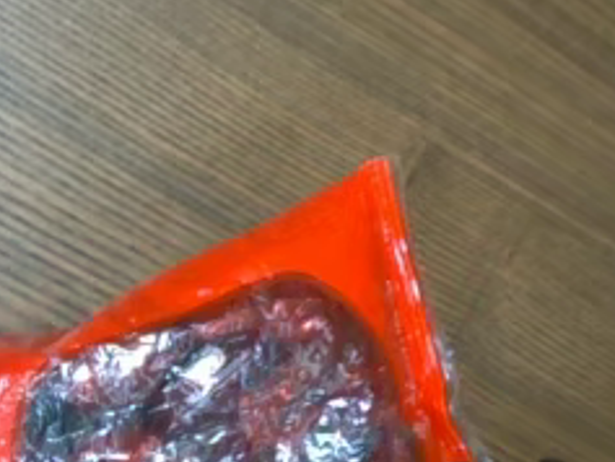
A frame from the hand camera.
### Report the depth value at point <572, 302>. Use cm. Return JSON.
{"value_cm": 23.5}

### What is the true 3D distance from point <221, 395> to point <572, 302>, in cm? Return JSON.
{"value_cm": 11.0}

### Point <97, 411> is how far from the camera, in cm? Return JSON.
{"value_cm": 17.5}

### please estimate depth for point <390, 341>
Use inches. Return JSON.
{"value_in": 7.4}

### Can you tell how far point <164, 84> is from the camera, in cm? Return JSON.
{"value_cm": 22.2}

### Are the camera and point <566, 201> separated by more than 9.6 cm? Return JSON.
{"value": true}

